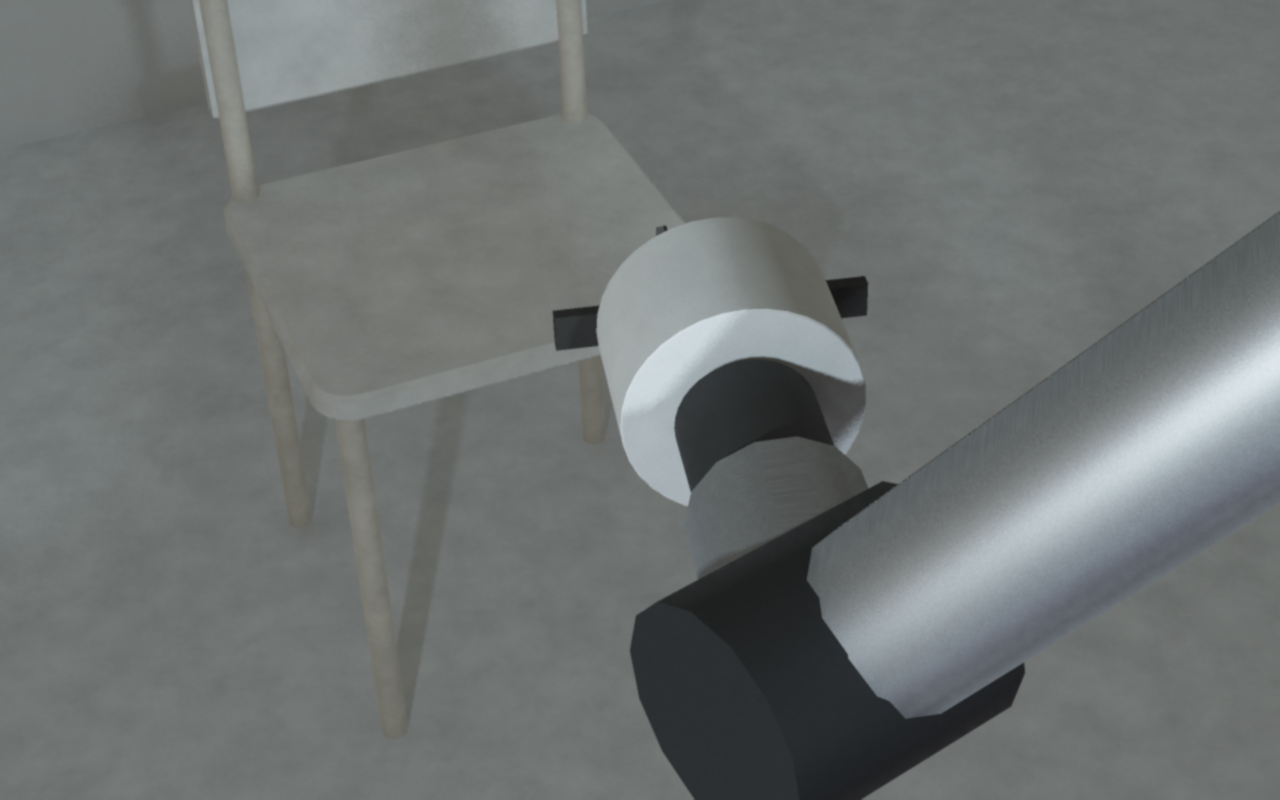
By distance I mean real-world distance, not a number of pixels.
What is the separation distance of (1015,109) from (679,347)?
8.909 feet

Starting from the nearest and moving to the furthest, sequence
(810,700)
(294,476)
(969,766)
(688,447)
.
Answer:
1. (810,700)
2. (688,447)
3. (969,766)
4. (294,476)

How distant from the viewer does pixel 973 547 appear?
568 millimetres

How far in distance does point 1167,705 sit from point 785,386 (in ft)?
5.69

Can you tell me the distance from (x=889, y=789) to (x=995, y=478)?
1.74 m

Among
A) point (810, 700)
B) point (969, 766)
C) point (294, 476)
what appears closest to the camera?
point (810, 700)

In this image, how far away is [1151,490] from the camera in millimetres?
538

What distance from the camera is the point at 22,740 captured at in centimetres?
234.8

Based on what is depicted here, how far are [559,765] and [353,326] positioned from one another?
0.52m

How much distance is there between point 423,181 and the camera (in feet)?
7.72

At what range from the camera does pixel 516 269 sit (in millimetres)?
2213

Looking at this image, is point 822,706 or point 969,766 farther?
point 969,766

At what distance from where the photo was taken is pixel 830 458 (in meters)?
0.67

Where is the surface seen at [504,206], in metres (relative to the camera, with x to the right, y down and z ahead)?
(-0.144, -0.205, 2.308)

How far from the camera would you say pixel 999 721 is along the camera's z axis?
91.38 inches

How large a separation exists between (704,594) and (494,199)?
1.74 m

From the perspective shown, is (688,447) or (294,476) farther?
(294,476)

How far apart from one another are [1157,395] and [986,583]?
0.234 feet

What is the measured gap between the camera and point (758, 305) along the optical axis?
28.11 inches

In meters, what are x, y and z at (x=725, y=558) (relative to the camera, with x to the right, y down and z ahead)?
(0.025, 0.047, 0.650)

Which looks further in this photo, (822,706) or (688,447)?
(688,447)

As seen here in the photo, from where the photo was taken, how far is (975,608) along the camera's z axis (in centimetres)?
57.4

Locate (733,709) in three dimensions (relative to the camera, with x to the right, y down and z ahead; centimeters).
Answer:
(2.6, 8.6, 60.3)
